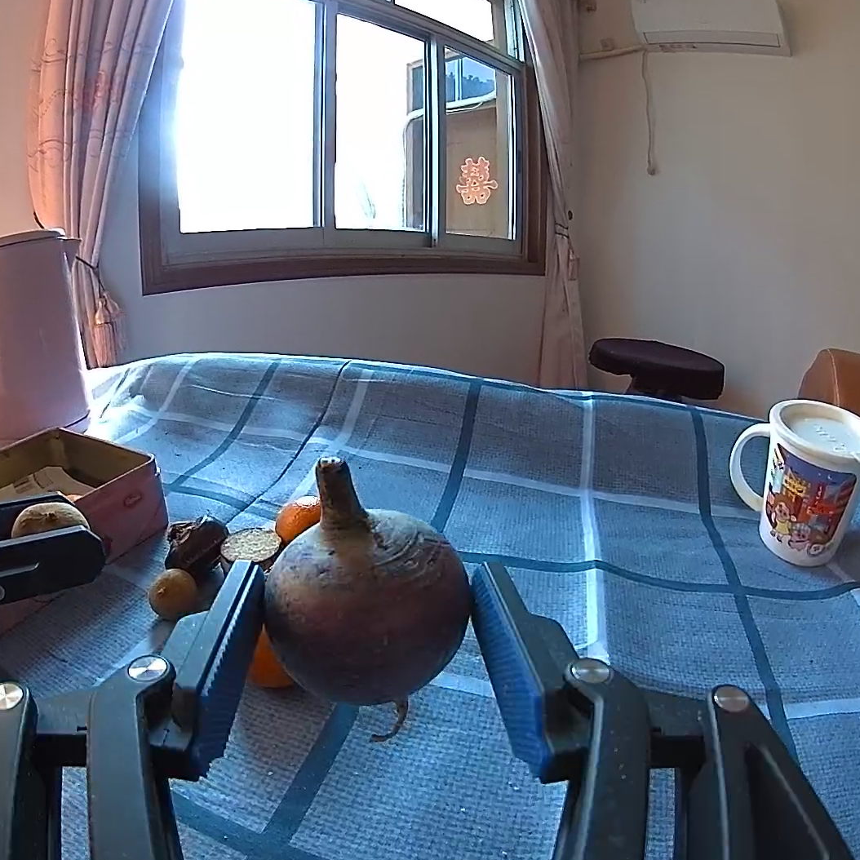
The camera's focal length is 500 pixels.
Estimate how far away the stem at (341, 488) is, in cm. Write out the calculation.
True size ≈ 1.6 cm
Edges: (338, 458), (346, 528)
Size in the image = √((346 - 338)² + (528 - 458)²) = 70 px
Depth = focal length × true size / size in the image = 500 × 1.6 / 70 = 11.4 cm
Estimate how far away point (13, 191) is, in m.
0.856
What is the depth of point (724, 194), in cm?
165.3
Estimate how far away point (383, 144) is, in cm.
160.7
